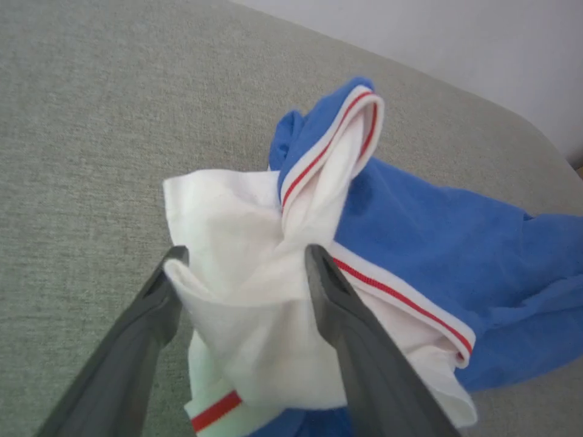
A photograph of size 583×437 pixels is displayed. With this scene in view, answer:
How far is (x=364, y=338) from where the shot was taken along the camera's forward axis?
71 millimetres

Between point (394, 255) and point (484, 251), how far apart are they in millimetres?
80

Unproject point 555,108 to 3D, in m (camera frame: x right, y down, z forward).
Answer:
(0.652, -0.273, 0.776)

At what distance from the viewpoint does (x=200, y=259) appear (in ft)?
0.39

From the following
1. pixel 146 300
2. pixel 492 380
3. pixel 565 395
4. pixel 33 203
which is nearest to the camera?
pixel 146 300

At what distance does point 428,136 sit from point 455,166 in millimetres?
37

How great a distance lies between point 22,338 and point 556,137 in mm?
1172

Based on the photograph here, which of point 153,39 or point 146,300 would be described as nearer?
point 146,300

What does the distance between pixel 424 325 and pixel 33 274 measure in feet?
0.54

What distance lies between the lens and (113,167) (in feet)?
0.45

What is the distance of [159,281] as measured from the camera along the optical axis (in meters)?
0.08

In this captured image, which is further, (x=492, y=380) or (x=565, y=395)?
(x=565, y=395)

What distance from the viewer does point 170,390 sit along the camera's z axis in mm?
115

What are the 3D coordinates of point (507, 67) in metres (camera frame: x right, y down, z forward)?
(0.447, -0.314, 0.646)

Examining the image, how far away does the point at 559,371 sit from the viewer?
9.30 inches

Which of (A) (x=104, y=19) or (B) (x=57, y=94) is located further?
(A) (x=104, y=19)

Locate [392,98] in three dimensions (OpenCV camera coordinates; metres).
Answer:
(0.099, -0.120, 0.307)

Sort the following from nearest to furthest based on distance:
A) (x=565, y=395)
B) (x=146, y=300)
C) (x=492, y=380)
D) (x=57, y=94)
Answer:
(x=146, y=300), (x=57, y=94), (x=492, y=380), (x=565, y=395)

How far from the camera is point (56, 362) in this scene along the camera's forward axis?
100 millimetres

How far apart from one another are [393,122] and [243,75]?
5.49 inches

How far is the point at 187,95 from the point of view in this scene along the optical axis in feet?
0.60

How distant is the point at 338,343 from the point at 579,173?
119.6 cm

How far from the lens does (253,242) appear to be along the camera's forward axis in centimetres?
12.8
